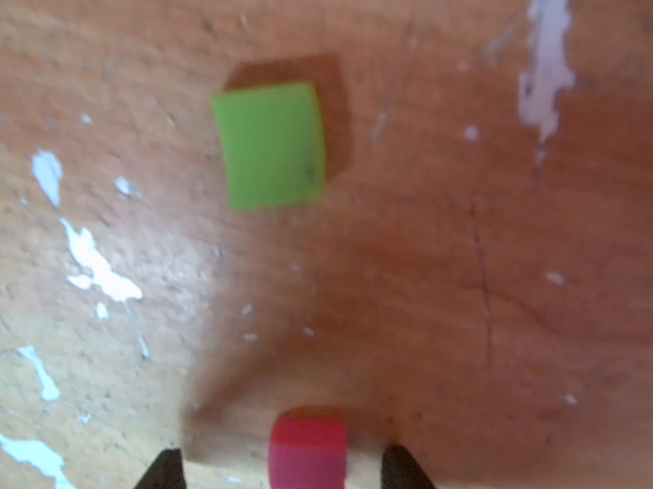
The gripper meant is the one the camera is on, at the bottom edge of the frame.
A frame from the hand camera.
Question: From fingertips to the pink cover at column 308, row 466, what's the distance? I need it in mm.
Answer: roughly 9 mm

